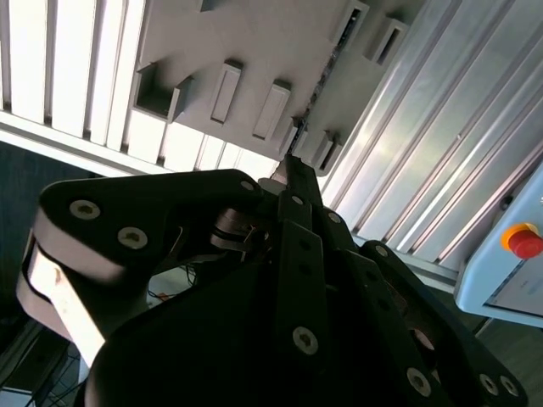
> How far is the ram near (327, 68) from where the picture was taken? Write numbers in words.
Two hundred ninety-six millimetres
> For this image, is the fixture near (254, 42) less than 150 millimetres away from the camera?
No
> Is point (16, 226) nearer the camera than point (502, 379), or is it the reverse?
Point (502, 379)
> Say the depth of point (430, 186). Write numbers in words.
Three hundred sixty-six millimetres
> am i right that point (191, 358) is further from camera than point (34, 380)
No
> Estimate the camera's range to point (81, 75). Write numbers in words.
Three hundred seventeen millimetres
